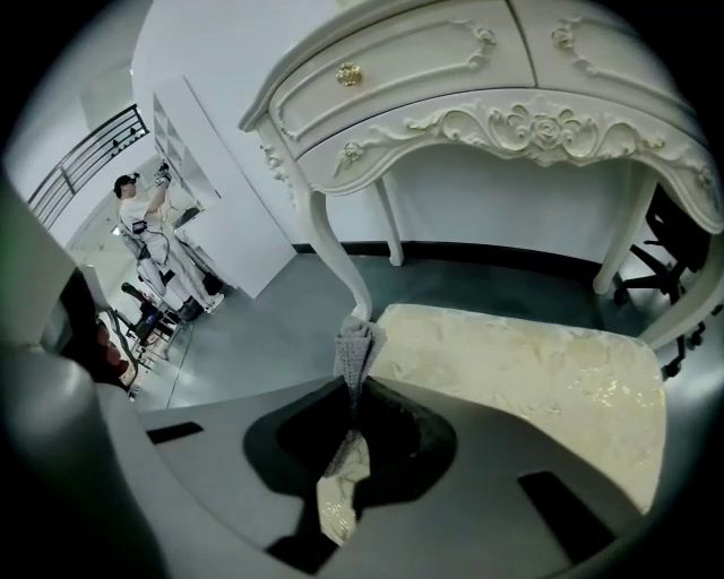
please estimate depth for the spot at 500,214
Use a full sentence.
The spot at 500,214 appears at a camera distance of 0.491 metres.
For this image, determine the depth of the spot at 466,225. Use a full sentence.
The spot at 466,225 lies at roughly 0.605 metres from the camera.
Range to the spot at 457,207? Use a full sentence.
The spot at 457,207 has a depth from the camera of 0.573 metres.
How far back is the spot at 494,170 relative to the spot at 451,377, as seen by the camera? Use a full sentence.
The additional distance from the camera to the spot at 494,170, beyond the spot at 451,377, is 0.280 metres.
